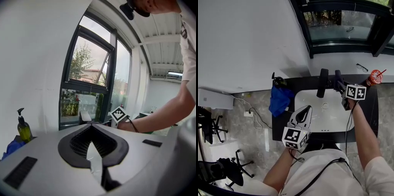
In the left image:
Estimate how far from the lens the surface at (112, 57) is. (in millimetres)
924mm
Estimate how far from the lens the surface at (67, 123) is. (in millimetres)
779mm
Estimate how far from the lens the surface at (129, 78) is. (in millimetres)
1727mm
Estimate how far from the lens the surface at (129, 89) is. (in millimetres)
1476mm
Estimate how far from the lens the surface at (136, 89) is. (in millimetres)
1353mm
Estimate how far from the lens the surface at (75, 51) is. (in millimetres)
594mm
